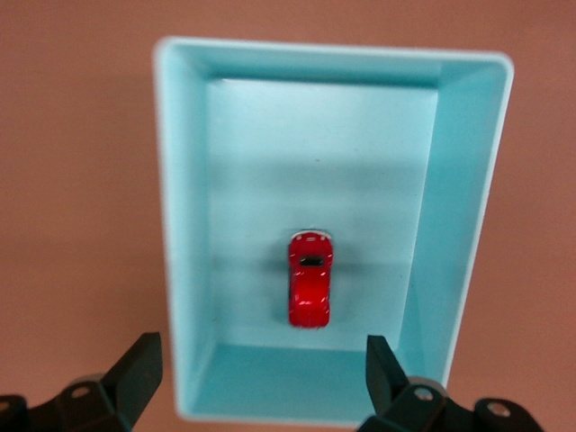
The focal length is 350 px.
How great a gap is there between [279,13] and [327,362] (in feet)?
1.188

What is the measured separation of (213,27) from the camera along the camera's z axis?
1.040 feet

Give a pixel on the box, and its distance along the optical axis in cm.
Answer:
[449,226], 30.3 cm

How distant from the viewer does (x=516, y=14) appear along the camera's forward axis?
312mm

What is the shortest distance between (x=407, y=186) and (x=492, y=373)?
26.2cm

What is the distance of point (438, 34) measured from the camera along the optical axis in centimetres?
31.7

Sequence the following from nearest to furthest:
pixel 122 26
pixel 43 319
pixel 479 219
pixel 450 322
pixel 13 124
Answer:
pixel 479 219, pixel 450 322, pixel 122 26, pixel 13 124, pixel 43 319

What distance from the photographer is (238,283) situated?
1.276ft

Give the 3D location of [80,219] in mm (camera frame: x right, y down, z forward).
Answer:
(-224, 2, 369)

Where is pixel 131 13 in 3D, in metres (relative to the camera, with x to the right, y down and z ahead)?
(-0.145, -0.186, 0.315)

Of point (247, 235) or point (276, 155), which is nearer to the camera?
point (276, 155)

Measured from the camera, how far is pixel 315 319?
13.84 inches

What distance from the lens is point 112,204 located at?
0.364 m

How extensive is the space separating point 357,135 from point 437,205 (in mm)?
101

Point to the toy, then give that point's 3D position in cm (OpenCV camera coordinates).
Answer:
(310, 289), at (1.9, 7.1, 34.3)

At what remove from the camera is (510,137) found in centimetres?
34.2

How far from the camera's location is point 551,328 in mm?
402

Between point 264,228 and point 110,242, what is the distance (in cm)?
16.9

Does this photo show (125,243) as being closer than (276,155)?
No
